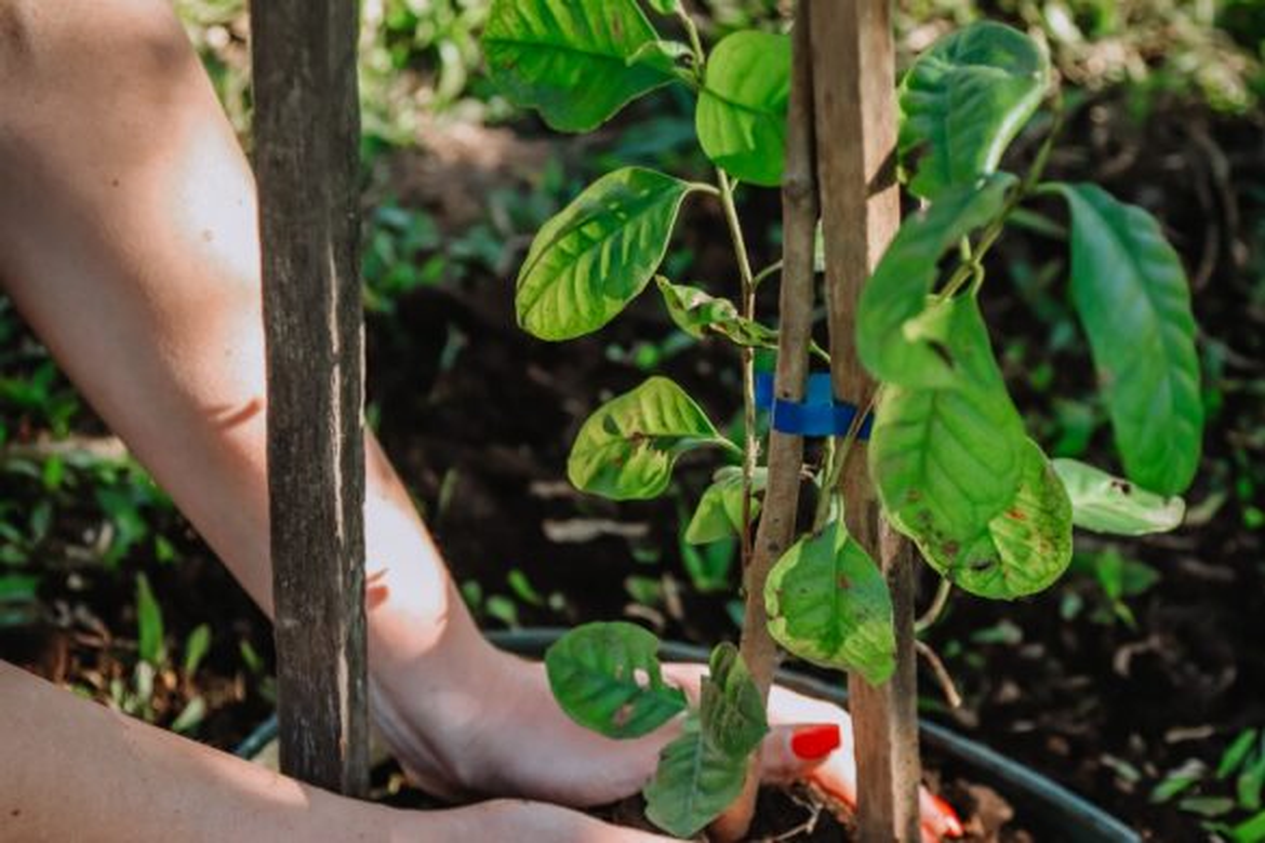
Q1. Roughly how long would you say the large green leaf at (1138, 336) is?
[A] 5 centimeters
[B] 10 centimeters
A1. B

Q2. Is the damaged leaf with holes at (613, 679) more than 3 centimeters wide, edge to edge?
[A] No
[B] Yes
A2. B

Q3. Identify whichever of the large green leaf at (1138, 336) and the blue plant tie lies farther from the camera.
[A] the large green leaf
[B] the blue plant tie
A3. B

